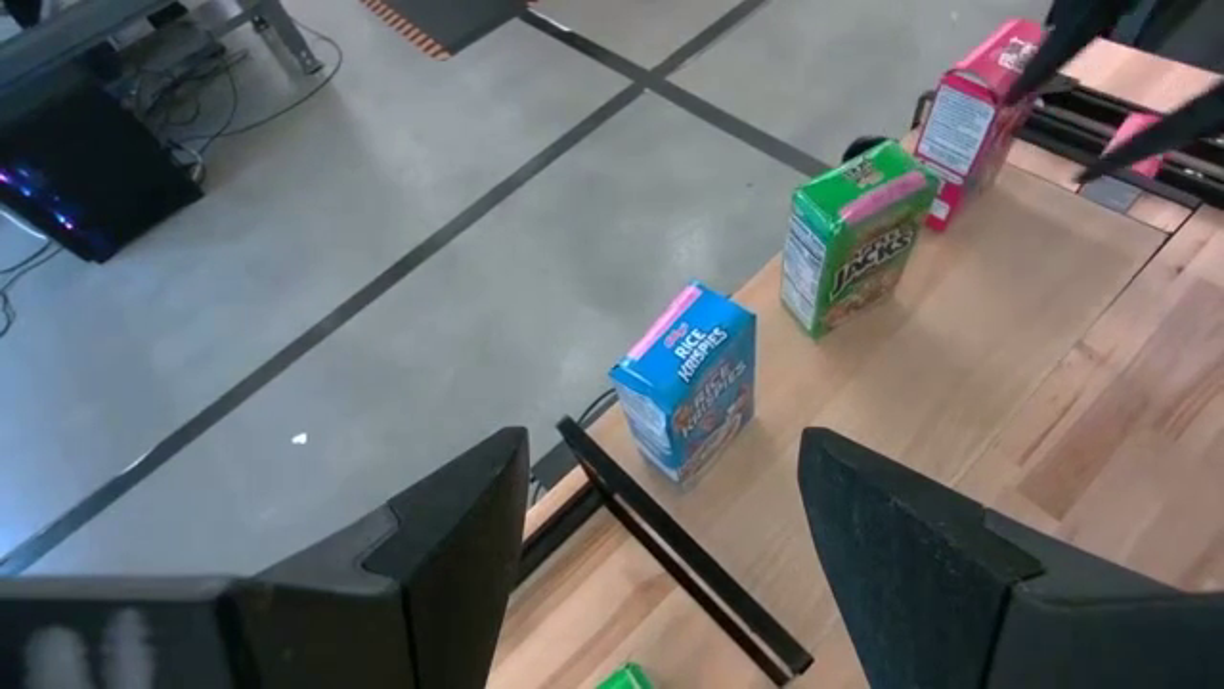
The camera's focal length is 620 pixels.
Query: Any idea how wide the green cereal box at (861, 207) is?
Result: about 11.1 centimeters
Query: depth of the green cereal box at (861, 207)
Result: about 34.6 centimeters
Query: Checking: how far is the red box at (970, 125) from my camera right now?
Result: about 39.4 centimeters
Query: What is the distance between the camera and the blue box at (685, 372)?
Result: about 30.9 centimeters
